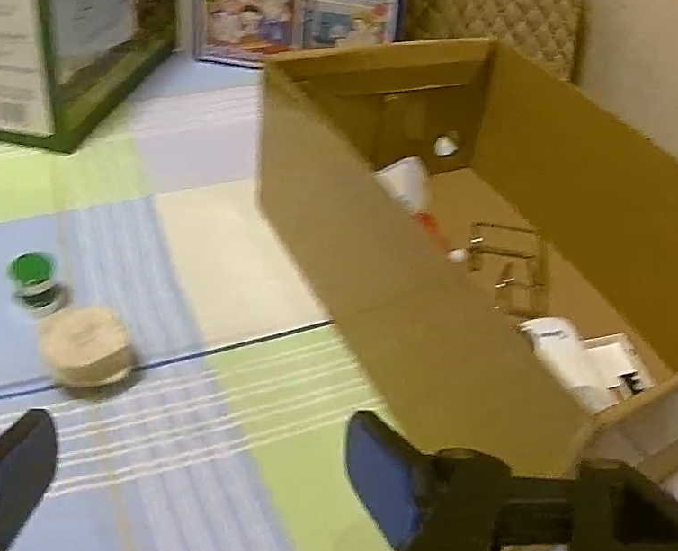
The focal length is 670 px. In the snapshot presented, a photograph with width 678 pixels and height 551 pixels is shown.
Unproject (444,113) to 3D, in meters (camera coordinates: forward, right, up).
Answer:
(0.553, 0.092, 0.134)

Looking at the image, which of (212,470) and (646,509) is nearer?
(646,509)

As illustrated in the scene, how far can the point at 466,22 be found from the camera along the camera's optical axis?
84.4cm

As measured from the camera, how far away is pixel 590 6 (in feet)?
3.222

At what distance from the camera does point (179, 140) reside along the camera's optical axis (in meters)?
0.595

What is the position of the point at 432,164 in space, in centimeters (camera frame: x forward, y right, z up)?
(58.4, 8.3, 9.7)

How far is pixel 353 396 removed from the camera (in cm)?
39.9

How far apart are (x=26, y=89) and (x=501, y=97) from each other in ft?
1.333

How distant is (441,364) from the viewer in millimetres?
322

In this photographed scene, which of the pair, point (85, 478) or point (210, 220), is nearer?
point (85, 478)

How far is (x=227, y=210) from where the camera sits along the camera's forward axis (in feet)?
1.713

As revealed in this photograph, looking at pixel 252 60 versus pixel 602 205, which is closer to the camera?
pixel 602 205

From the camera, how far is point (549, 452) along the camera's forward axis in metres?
0.257

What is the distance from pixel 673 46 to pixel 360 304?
2.525 feet

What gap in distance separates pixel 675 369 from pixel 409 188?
0.772 ft

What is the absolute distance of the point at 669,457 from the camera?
32.5cm

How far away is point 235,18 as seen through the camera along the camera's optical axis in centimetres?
69.2

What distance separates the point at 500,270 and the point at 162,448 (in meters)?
0.284

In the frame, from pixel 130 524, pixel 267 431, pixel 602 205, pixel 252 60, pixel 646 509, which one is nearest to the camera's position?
pixel 646 509

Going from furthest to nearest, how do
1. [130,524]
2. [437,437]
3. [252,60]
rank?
[252,60] → [437,437] → [130,524]

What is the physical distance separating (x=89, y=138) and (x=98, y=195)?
0.095m

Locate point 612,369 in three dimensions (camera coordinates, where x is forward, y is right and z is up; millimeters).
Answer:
(411, 181, -61)

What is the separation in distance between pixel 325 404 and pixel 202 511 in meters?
0.101
